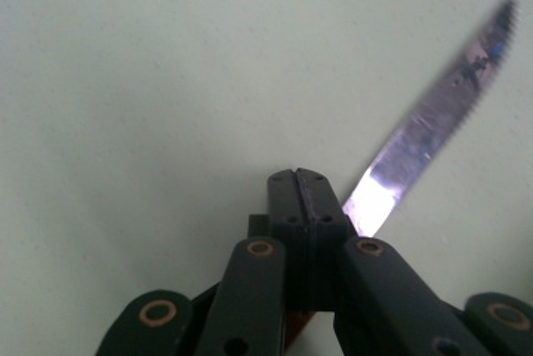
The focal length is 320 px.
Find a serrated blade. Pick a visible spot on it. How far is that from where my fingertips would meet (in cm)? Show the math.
Where the fingertips would meet: at (289, 202), depth ≈ 11.2 cm
Serrated blade: at (427, 134), depth ≈ 11.0 cm
Ahead = object depth - fingertip depth = 11.0 - 11.2 = -0.2 cm
Right of the fingertips ≈ 4.7 cm
Down from the fingertips ≈ -2.3 cm
Straight-line distance = √(ahead² + right² + down²) = √((-0.2)² + 4.7² + (-2.3)²) = 5.2 cm
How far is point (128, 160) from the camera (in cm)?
11.5
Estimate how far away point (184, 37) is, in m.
0.116
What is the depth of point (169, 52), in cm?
11.6
